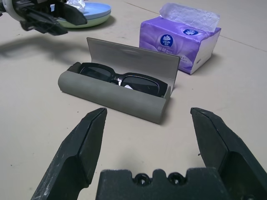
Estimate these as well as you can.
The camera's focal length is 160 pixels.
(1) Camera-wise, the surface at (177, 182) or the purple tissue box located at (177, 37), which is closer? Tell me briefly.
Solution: The surface at (177, 182), by the look of it.
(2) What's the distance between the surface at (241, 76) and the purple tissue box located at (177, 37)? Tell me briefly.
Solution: Around 5.4 inches, point to point.
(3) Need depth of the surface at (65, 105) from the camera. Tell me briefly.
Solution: It's about 8.8 inches away.
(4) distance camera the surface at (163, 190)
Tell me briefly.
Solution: Looks like 2.2 inches.
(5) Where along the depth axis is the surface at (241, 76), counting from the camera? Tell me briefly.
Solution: I'd say 11.6 inches.
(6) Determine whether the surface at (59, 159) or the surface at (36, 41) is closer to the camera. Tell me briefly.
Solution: The surface at (59, 159) is closer to the camera.
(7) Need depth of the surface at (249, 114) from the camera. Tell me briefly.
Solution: That's 8.7 inches.
